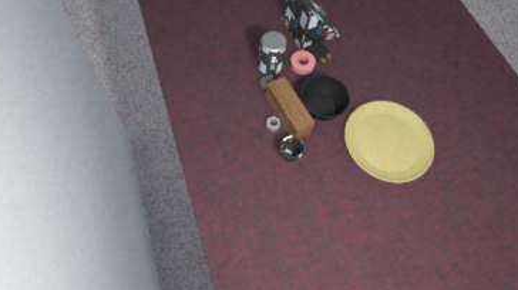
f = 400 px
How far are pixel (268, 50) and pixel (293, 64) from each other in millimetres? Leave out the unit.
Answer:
132
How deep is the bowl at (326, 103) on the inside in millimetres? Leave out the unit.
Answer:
54
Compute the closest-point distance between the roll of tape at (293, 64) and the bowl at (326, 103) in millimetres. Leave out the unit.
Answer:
57
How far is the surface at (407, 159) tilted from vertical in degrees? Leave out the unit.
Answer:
89
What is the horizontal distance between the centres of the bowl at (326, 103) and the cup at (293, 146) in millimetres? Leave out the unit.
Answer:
165
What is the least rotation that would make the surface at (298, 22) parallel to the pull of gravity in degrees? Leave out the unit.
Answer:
1
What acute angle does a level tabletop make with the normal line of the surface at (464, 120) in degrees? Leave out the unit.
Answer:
90
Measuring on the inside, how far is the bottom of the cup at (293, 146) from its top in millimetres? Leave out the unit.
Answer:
48
